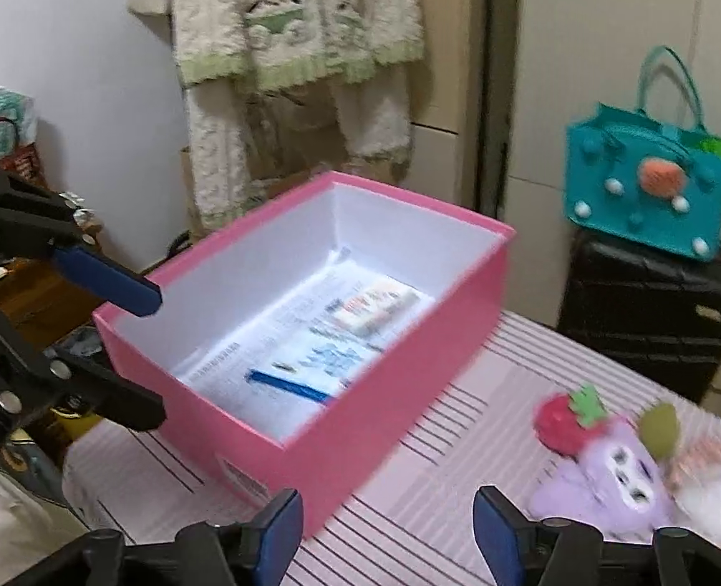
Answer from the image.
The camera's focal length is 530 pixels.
The 3D distance between pixel (428, 64) and pixel (543, 221) comes to 19 in.
The distance between the lens and pixel (543, 221) is 46 in.
Measured from the camera, pixel (427, 12) is 46 in away.
The distance between the camera and pixel (147, 61) comes out to 55 in.
Relative to the camera, pixel (403, 483) sits at a depth of 14 in.
Of the two, pixel (327, 551) and pixel (345, 369), the farther is pixel (345, 369).
Measured from the camera, pixel (428, 64) is 49 in away.
